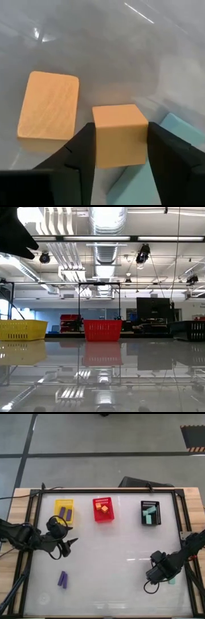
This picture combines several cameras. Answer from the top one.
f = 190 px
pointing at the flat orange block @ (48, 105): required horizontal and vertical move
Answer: 4.3 cm left; 1.8 cm up
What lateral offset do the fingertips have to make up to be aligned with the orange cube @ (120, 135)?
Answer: 0.4 cm left
